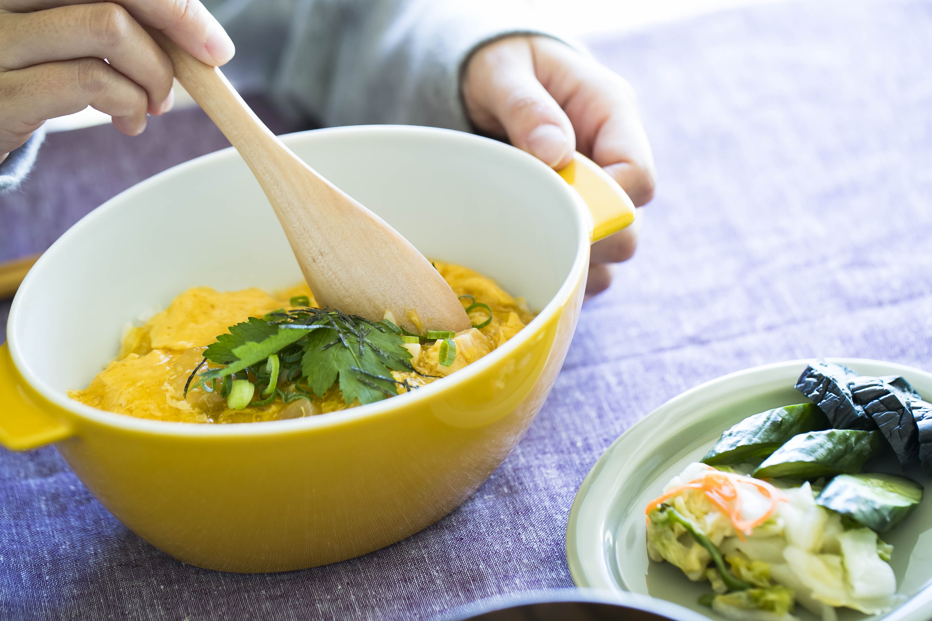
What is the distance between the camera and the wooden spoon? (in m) around 0.316 metres
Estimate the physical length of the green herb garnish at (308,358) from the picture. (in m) around 0.069 metres
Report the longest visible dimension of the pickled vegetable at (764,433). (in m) around 0.033 metres
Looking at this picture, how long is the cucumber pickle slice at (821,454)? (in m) around 0.032 metres
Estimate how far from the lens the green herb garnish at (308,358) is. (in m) around 0.282 metres
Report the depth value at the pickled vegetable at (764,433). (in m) around 0.270 metres
